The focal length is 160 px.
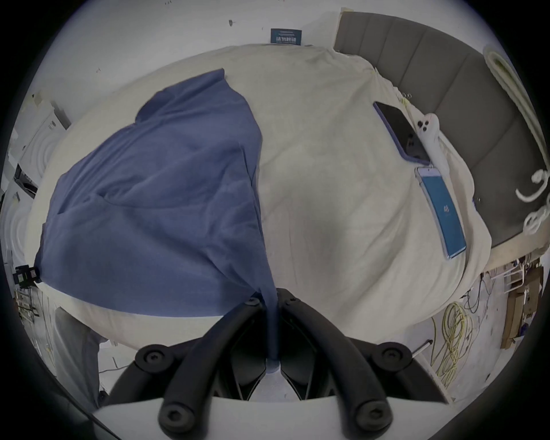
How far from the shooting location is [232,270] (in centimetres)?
13.5

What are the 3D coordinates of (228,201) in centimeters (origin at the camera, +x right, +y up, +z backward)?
(-4.7, 1.9, -15.8)

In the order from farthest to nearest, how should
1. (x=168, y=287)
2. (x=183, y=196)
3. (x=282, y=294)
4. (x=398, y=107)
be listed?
(x=398, y=107)
(x=183, y=196)
(x=168, y=287)
(x=282, y=294)

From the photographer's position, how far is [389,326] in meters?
0.118

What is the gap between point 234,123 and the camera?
19.1 centimetres

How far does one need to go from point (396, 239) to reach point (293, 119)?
21.5 cm

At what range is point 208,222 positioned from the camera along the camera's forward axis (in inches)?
6.03

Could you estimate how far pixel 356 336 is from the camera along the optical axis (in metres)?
0.116

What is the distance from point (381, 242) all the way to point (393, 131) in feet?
0.712

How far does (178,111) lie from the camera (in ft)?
0.645

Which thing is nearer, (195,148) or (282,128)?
(195,148)

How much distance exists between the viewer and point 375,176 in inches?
7.11

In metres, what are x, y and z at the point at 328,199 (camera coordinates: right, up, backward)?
(0.056, 0.022, -0.166)

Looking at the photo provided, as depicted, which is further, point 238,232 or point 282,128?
point 282,128

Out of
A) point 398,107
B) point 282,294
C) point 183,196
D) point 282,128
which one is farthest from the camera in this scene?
point 398,107

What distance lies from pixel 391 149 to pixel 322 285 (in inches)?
9.28

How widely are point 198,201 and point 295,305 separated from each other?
0.140 metres

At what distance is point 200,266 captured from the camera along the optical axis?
0.138m

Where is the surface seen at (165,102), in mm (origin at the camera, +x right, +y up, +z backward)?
(-201, 215, -199)

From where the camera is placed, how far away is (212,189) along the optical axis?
0.164 m

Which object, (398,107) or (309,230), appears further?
(398,107)

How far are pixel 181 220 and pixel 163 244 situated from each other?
0.104 ft

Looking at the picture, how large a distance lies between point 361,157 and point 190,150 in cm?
22.3
